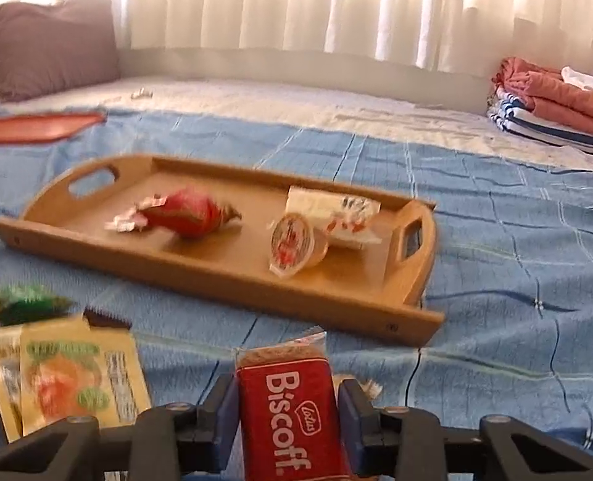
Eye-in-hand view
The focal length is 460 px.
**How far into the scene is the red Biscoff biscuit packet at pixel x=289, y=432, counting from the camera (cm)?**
About 13 centimeters from the camera.

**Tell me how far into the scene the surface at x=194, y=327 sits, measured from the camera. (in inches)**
Approximately 11 inches.

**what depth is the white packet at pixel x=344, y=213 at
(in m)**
0.41 meters, roughly.

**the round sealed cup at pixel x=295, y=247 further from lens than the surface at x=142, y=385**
yes

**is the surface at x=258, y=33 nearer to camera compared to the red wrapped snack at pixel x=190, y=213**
no

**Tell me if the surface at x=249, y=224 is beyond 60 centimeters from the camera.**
no

